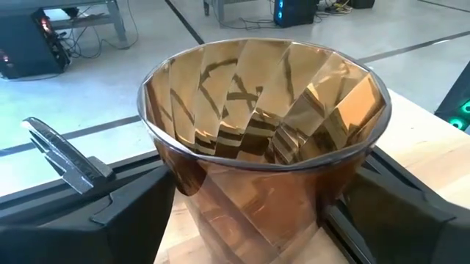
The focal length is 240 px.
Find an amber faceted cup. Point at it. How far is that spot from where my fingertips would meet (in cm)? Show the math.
Where the fingertips would meet: at (261, 174), depth: about 10.9 cm
Amber faceted cup: at (265, 110), depth: about 15.3 cm
Ahead = object depth - fingertip depth = 15.3 - 10.9 = 4.4 cm
Right of the fingertips: about 0.7 cm
Down from the fingertips: about -3.3 cm
Total distance = sqrt(ahead^2 + right^2 + down^2) = sqrt(4.4^2 + 0.7^2 + (-3.3)^2) = 5.5 cm
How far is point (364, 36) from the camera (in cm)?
290.4
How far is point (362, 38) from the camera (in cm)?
284.6
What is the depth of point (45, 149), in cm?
19.2
